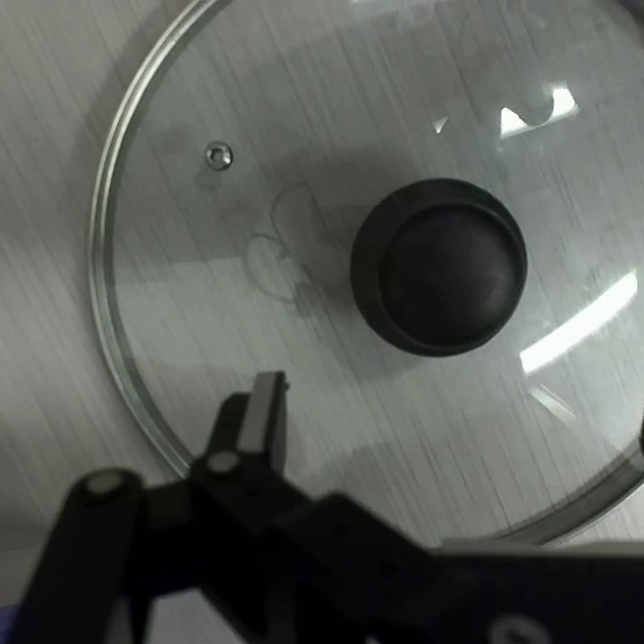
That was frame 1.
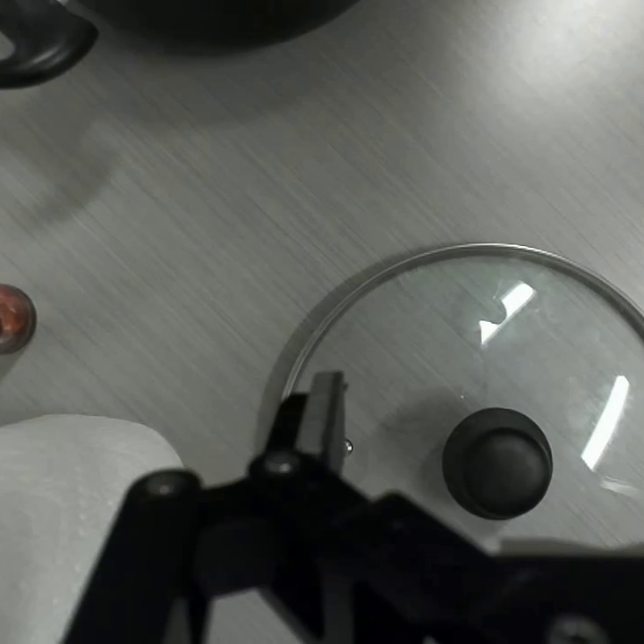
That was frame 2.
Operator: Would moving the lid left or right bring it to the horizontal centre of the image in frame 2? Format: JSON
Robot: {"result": "left"}
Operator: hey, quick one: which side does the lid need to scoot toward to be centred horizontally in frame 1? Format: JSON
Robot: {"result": "left"}
